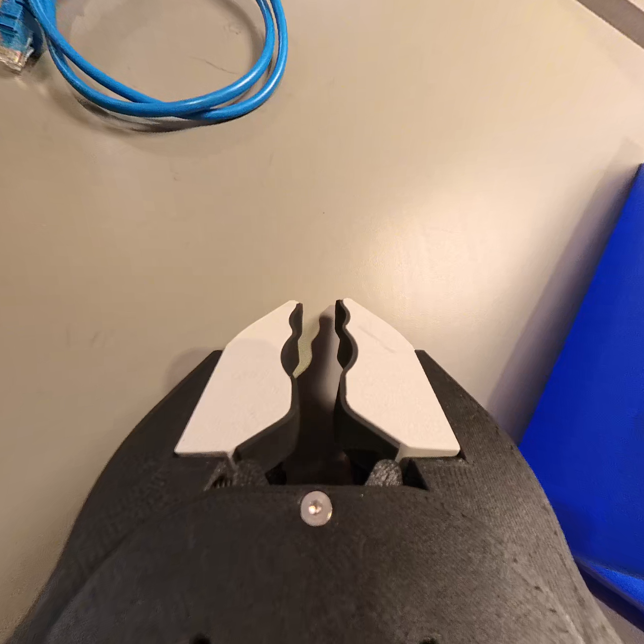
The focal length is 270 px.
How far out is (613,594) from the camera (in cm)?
13.8

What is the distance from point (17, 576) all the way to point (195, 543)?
13.9 centimetres

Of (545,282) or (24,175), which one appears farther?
(545,282)

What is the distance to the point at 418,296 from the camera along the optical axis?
0.531 ft

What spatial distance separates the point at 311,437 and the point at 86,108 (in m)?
0.226

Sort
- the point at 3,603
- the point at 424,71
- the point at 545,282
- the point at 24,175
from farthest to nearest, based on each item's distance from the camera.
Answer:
the point at 424,71
the point at 545,282
the point at 24,175
the point at 3,603

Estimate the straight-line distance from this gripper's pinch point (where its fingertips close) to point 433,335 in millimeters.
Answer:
69

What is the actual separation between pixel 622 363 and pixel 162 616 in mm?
186

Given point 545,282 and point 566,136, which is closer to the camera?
point 545,282

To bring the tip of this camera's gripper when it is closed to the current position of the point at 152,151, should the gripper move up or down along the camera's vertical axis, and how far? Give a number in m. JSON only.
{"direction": "up", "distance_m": 0.091}

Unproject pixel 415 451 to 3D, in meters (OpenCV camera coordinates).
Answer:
(0.022, 0.030, 0.063)

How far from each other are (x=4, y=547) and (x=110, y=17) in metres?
0.293

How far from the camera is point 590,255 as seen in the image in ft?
0.608

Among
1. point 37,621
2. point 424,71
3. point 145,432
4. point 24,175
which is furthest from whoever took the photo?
point 424,71

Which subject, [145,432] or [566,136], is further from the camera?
[566,136]

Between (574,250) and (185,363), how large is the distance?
0.255 meters

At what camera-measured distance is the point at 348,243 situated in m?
0.163

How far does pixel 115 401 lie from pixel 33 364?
41mm

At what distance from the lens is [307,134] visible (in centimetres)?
17.5

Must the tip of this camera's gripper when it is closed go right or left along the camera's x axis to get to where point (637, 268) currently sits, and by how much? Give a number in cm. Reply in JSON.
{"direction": "right", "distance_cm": 18.0}

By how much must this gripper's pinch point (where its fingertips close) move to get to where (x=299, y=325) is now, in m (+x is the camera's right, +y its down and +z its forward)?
(-0.009, 0.010, -0.018)

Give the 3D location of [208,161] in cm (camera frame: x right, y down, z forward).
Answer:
(-6.8, -9.6, 16.1)

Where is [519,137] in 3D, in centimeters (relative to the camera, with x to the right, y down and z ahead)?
(14.5, -13.6, 19.9)

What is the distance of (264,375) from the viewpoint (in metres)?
0.084

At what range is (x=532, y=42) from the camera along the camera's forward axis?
8.73 inches

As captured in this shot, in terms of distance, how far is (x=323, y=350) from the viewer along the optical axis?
14.7 centimetres

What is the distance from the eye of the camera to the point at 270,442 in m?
0.069
